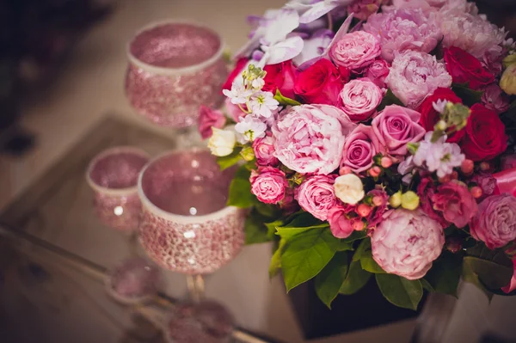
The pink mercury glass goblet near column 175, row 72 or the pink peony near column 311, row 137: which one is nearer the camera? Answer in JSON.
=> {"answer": "pink peony"}
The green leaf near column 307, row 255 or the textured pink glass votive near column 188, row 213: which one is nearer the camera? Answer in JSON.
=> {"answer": "green leaf"}
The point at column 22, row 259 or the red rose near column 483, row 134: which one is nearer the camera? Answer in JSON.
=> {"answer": "red rose near column 483, row 134"}
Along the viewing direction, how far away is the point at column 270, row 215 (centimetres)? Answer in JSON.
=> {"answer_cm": 78.7}
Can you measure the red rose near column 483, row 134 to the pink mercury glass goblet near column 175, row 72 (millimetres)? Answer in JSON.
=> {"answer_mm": 374}
